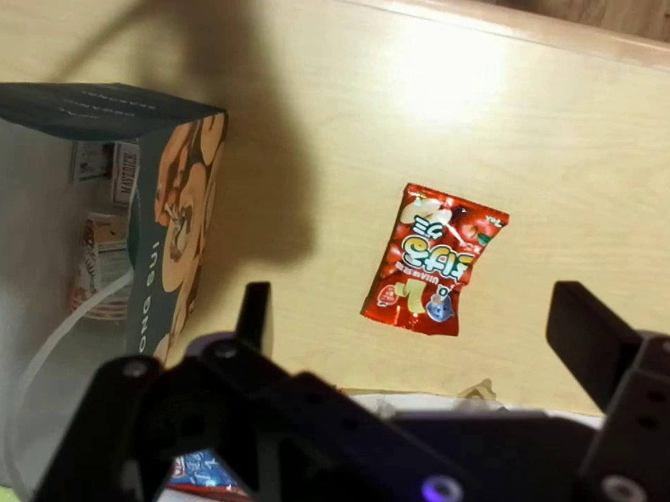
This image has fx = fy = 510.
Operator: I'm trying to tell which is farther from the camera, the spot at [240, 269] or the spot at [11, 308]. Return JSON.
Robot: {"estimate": "spot at [240, 269]"}
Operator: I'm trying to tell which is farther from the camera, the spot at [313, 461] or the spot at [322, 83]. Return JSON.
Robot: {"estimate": "spot at [322, 83]"}
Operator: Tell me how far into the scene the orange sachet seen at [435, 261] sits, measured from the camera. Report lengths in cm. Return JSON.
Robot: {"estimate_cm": 52.1}
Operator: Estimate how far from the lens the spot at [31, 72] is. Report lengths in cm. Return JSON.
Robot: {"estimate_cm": 46.3}
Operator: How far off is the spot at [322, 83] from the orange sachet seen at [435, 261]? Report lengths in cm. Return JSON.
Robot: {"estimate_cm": 20.5}
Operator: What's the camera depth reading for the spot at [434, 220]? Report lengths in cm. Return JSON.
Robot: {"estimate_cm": 50.8}
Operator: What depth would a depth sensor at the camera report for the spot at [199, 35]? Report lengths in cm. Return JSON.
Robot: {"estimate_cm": 45.5}
